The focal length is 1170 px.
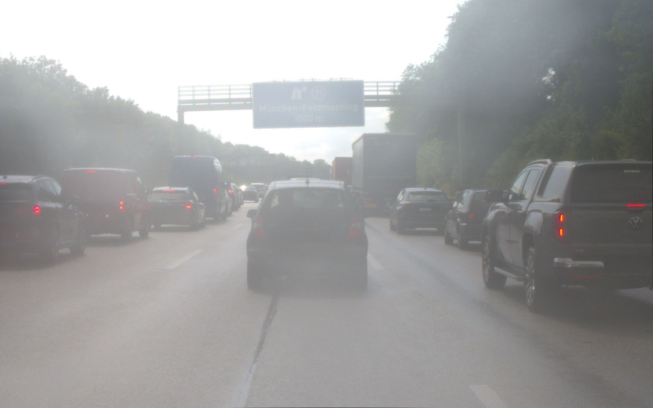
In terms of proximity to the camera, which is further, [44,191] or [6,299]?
[44,191]

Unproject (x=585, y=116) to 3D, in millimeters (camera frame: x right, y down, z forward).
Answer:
(14777, -4713, 65958)

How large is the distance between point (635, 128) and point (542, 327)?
107 ft

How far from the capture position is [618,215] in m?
12.6

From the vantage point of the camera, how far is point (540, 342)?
1112cm

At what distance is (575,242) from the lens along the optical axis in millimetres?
12600

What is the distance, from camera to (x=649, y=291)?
12.6 meters

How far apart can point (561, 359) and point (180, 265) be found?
12.3 m

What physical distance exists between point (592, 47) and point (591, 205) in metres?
46.8

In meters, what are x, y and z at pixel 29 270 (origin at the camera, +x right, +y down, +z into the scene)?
(-5.08, 1.21, 20.06)

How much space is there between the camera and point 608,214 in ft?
41.3

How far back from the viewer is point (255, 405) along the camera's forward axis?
7892 millimetres

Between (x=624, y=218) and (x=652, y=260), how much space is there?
0.56 meters

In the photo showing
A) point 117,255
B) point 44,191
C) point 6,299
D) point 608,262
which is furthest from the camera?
point 117,255

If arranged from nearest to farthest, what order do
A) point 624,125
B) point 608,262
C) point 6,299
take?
point 608,262 → point 6,299 → point 624,125

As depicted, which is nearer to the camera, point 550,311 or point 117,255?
point 550,311

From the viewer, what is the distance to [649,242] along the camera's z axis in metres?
12.6

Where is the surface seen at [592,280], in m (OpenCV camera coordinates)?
(2.90, 0.86, 12.58)

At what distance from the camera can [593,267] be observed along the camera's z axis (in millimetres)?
12559

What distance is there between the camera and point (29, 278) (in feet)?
60.5

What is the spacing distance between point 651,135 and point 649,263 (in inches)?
1265

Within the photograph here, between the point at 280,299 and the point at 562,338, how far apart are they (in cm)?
512

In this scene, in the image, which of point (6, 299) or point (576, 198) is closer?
point (576, 198)
